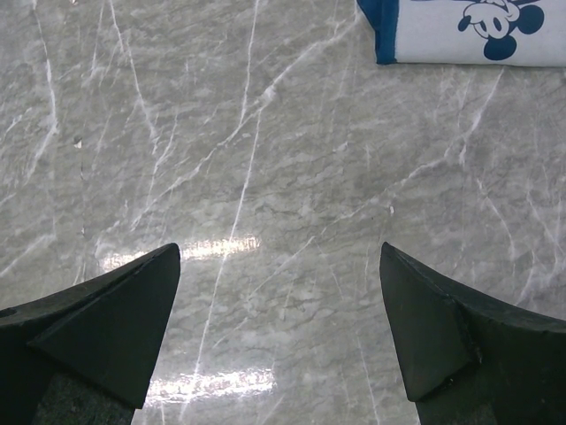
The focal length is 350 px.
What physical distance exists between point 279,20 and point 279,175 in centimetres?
18.8

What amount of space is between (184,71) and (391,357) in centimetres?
38.3

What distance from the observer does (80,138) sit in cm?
40.9

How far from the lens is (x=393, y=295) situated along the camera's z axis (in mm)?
129

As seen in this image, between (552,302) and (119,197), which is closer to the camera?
(552,302)

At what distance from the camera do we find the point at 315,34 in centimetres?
39.7

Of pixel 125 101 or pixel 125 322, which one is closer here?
pixel 125 322

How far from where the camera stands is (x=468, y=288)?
3.76 inches

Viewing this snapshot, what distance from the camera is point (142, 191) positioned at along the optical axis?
0.388m

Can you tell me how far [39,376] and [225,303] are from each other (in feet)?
0.966

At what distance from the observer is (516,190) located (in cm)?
34.2

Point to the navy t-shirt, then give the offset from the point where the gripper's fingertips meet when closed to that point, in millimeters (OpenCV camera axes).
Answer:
[451, 31], offset (166, -197, 194)

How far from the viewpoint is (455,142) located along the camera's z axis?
357 mm

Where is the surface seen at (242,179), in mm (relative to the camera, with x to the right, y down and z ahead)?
(-51, -34, 377)

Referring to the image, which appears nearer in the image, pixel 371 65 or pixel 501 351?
pixel 501 351

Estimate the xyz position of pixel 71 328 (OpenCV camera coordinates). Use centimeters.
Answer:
(-4.9, 2.7, 7.8)

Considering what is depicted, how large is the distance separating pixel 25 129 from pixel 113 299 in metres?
0.443

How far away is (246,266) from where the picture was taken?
14.17 inches
